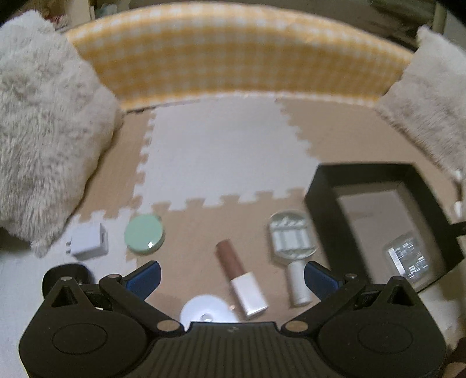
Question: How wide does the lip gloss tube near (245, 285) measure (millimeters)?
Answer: 22 mm

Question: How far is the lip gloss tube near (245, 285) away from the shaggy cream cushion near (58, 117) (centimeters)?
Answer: 32.7 cm

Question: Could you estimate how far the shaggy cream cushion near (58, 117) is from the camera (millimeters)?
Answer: 211 mm

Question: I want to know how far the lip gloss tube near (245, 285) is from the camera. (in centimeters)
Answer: 19.6 cm

